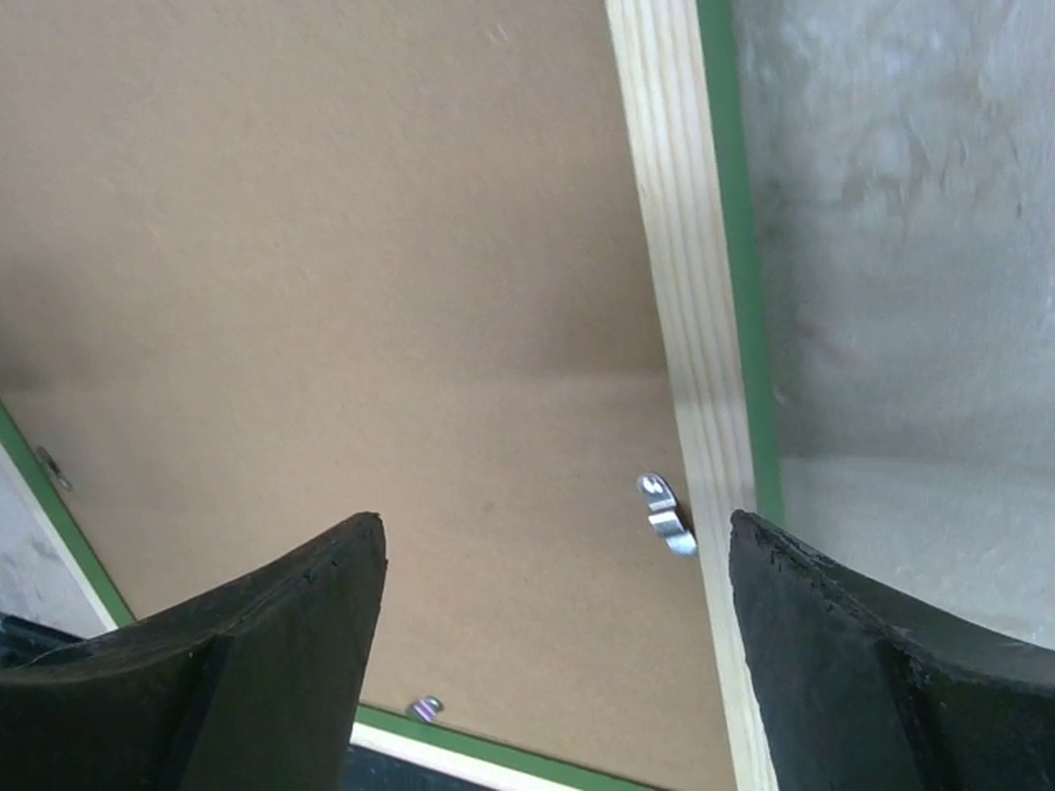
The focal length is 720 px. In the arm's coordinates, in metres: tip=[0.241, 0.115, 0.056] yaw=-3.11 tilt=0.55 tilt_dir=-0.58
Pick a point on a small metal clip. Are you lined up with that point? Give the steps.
Small metal clip: at (670, 523)
Going straight down, the gripper lands at: (623, 444)
Gap right in the image ≈ 0.014 m
Gap up in the image ≈ -0.017 m
Image right, in the arm's axes = (cos(yaw), sin(yaw)) = (cos(-3.11), sin(-3.11)) = (-1.000, -0.032)
Image up, in the arm's axes = (-sin(yaw), cos(yaw)) = (0.032, -1.000)
Move = gap right * image right + gap up * image up = 0.014 * (-1.000, -0.032) + (-0.017) * (0.032, -1.000) = (-0.015, 0.017) m
Target = tip + move = (0.241, 0.115) + (-0.015, 0.017) = (0.226, 0.132) m
Length of the move = sqrt((-0.015)^2 + 0.017^2) = 0.023 m
Lined up (within 0.02 m)? 0.023 >= 0.02, so no
